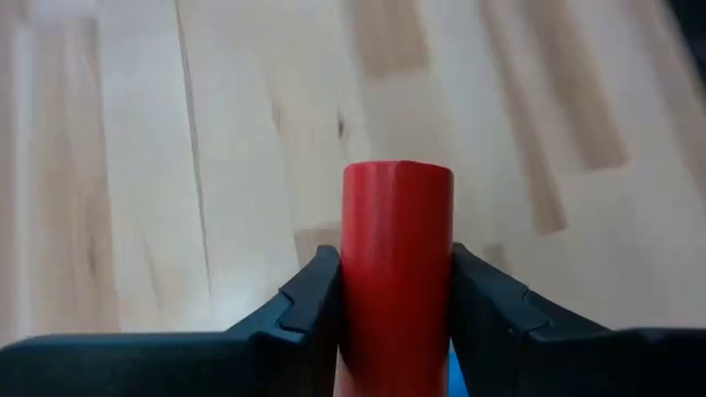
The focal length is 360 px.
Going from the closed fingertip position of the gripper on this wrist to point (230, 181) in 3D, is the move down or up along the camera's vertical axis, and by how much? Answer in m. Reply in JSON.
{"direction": "up", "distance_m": 0.029}

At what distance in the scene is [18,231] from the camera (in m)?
0.172

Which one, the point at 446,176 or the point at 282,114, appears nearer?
the point at 446,176

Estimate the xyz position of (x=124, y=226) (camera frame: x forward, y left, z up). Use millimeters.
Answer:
(173, 114, -12)

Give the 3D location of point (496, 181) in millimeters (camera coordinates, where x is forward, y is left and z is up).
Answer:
(180, -71, 10)

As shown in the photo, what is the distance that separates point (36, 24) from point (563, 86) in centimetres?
29.1

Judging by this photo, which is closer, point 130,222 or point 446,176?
point 446,176

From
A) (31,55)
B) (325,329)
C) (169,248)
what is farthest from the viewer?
(31,55)

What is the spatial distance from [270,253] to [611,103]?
195 millimetres

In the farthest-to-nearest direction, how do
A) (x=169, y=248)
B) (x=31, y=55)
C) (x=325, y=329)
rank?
1. (x=31, y=55)
2. (x=169, y=248)
3. (x=325, y=329)

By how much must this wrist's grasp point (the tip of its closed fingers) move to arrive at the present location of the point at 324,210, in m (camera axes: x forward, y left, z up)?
(0.067, 0.026, 0.015)

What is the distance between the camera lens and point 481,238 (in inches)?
6.85

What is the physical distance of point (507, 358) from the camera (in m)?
0.064

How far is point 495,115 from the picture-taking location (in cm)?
18.8

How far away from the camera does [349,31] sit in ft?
0.648

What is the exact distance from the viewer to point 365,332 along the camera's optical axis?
0.272 ft

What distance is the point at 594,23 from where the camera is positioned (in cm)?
20.0

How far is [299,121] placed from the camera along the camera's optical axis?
0.186 meters

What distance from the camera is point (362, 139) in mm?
184

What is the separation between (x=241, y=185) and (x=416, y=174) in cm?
11.8

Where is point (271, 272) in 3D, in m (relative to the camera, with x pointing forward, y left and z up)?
(0.170, 0.040, -0.034)

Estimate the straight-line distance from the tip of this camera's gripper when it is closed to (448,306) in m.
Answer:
0.025

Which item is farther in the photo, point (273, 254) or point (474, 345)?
point (273, 254)

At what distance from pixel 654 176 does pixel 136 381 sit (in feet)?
0.753

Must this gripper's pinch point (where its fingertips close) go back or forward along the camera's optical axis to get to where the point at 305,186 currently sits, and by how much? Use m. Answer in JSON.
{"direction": "forward", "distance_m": 0.069}

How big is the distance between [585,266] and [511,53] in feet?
0.388

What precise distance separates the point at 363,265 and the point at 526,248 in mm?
121
